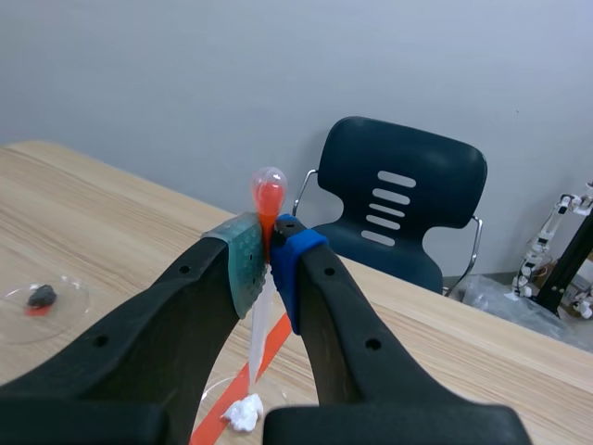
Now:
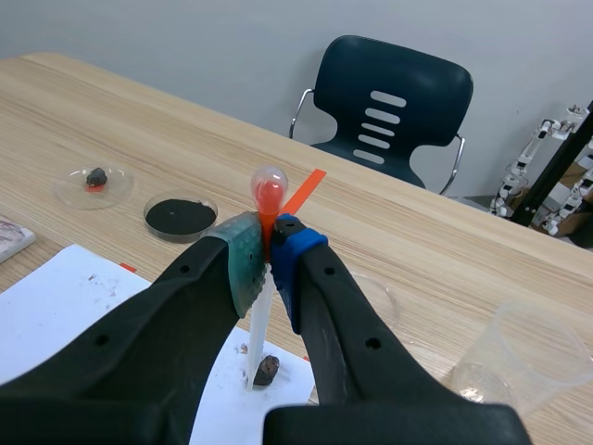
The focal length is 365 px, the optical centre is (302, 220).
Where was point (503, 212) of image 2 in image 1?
[528, 292]
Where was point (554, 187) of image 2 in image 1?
[582, 264]
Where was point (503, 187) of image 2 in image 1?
[525, 265]
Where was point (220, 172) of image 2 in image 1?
hidden
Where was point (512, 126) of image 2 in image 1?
[529, 201]
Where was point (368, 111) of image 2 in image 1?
[375, 192]
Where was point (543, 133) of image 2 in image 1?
[563, 209]
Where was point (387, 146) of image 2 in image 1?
[398, 226]
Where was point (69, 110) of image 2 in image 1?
[38, 206]
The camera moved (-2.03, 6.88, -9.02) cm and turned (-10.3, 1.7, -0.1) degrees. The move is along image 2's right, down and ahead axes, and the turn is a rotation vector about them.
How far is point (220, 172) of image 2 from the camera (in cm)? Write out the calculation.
In image 1: hidden, so can't triangulate
Estimated depth ≈ 54.9 cm
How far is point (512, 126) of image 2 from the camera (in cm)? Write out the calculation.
In image 1: (529, 201)
Lens distortion: small
Corrected for the turn = (529, 201) rotated by (10.3, -1.7, 0.1) degrees = (520, 135)
Disparity in y = 135 - 126 = 9 px, too small to triangulate
Estimated depth ≈ 161.6 cm
